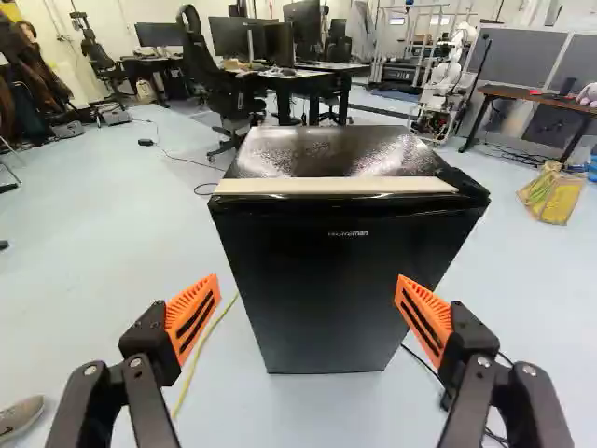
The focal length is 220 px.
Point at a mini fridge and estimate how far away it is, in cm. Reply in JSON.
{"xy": [326, 212], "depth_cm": 38.0}
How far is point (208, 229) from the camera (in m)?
1.572
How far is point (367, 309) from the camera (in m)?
0.574
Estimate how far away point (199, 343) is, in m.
0.970
